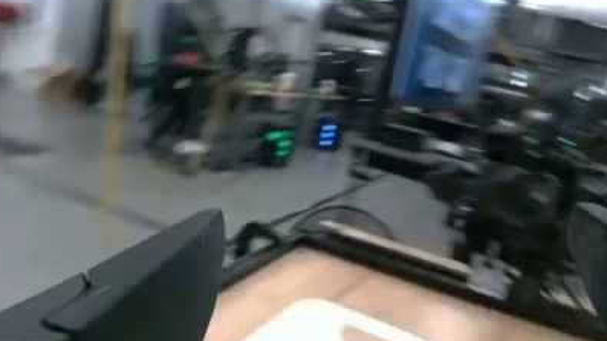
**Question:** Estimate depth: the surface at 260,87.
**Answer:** 4.24 m.

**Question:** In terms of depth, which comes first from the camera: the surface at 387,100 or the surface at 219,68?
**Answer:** The surface at 387,100.

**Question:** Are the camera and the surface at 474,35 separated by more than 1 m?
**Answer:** Yes.

